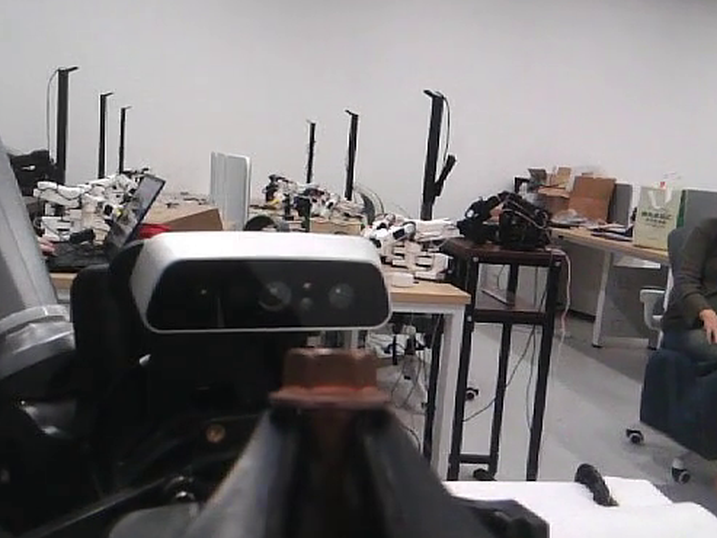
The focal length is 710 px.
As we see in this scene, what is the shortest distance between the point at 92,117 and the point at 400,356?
2576 mm

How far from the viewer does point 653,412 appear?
9.769 feet

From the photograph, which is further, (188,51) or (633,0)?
(633,0)

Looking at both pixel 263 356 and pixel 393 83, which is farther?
pixel 393 83

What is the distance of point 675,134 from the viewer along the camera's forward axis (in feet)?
18.000

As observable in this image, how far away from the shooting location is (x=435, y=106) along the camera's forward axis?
7.702 ft

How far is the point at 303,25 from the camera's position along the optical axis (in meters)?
4.738

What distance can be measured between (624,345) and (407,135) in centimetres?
213.0

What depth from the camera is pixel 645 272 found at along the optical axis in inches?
201.34

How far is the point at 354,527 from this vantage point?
0.106 m

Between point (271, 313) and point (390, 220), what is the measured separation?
84.25 inches

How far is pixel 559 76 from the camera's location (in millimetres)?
5255

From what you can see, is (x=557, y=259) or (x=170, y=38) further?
(x=170, y=38)

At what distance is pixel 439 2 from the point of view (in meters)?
4.929

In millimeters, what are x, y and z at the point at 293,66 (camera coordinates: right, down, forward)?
(-440, -1361, 4762)

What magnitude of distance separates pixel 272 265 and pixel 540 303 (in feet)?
7.180

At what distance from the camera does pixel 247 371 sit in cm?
22.2

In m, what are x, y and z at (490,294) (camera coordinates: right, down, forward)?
(0.437, 0.084, 2.379)

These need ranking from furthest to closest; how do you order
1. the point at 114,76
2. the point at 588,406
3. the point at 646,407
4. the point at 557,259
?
the point at 114,76 > the point at 588,406 > the point at 646,407 > the point at 557,259

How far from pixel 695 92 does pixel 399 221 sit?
4.153 meters

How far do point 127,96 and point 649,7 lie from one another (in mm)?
3783

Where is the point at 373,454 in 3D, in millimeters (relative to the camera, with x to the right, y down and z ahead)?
(2, 26, 100)

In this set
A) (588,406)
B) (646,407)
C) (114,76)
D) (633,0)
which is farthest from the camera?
(633,0)
